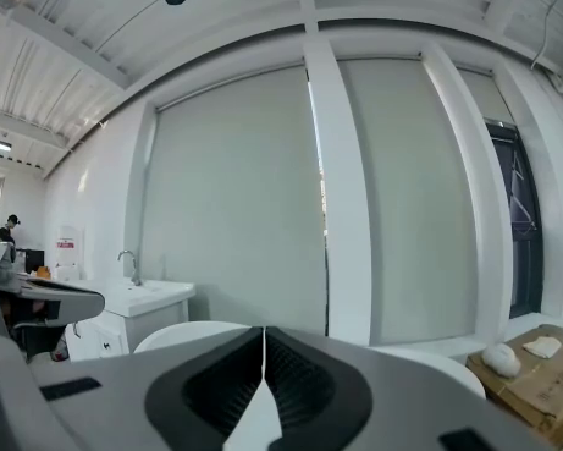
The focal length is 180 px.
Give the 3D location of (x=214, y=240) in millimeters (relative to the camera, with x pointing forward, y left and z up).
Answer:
(1225, 466, -100)

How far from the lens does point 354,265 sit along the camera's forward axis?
89.0 cm

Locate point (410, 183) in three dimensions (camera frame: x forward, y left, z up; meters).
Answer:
(1.014, -0.789, 0.258)

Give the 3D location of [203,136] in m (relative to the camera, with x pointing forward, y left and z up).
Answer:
(1.380, 0.635, 0.754)

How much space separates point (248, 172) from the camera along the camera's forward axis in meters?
1.243

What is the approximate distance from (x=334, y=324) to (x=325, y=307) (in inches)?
6.61

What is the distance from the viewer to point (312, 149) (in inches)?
46.57

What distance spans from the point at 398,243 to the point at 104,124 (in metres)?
3.419

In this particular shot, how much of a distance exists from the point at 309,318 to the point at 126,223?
5.376 ft

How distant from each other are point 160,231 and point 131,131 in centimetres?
116.3

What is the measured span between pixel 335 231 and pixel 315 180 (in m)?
0.385

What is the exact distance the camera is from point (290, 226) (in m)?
1.141

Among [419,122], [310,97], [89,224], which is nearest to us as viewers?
[419,122]

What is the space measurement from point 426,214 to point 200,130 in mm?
1766

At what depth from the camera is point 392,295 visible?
950 millimetres

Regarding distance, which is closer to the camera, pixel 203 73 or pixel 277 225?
pixel 277 225

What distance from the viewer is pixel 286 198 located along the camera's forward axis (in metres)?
1.169

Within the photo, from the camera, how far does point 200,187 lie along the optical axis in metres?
1.309

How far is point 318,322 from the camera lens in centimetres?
102.7

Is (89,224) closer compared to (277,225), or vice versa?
(277,225)

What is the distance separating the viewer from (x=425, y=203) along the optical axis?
0.982 meters

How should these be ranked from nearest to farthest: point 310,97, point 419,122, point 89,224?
point 419,122
point 310,97
point 89,224

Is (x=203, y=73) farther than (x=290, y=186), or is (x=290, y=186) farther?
(x=203, y=73)
